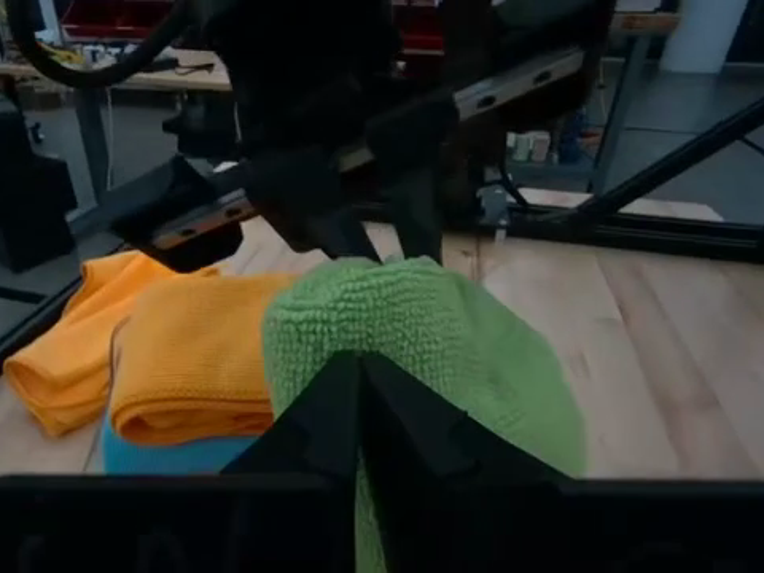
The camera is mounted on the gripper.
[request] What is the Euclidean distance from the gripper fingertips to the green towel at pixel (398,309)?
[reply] 0.017 metres
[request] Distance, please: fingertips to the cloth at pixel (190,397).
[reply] 0.154 metres
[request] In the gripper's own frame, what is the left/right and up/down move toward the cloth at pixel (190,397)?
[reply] left: 0.071 metres / down: 0.074 metres
